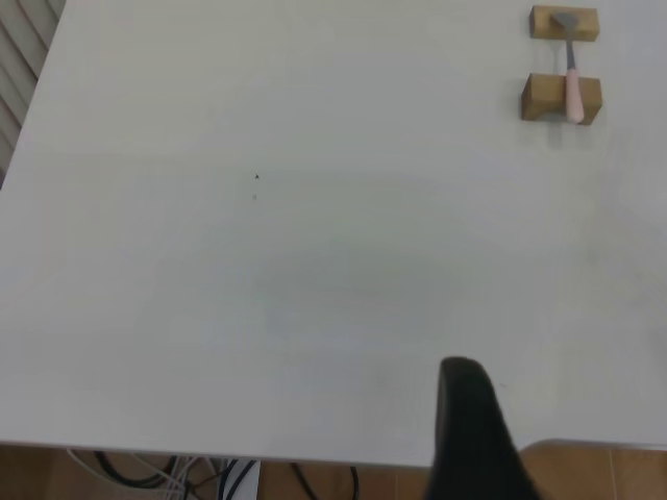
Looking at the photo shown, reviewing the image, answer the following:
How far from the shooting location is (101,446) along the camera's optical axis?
0.47 metres

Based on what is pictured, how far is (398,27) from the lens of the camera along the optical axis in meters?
0.65

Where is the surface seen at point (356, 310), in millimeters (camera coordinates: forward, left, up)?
(517, -13, -44)

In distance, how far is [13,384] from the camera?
494 millimetres

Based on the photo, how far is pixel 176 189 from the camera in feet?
1.87

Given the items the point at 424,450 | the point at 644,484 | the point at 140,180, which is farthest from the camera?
the point at 644,484

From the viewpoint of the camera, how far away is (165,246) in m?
0.55

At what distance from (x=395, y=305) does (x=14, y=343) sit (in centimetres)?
30.4

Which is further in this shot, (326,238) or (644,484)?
(644,484)

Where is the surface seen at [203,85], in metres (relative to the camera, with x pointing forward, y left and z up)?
(0.623, 0.133, 0.167)

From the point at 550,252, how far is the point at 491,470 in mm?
478

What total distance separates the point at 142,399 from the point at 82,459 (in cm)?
93.6

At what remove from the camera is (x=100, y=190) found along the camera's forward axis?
22.49 inches

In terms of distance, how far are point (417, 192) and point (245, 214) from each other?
6.02 inches

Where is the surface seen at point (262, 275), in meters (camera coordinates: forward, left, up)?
(0.532, 0.065, -0.015)

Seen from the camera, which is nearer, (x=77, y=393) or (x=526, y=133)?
(x=77, y=393)

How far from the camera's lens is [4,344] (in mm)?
509

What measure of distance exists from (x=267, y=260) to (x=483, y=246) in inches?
7.20

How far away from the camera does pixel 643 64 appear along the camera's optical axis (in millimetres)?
625

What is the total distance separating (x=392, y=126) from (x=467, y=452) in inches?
20.88

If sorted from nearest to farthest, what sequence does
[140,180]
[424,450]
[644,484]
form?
[424,450] < [140,180] < [644,484]

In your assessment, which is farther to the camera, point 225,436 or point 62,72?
point 62,72

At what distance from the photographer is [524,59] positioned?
2.068ft
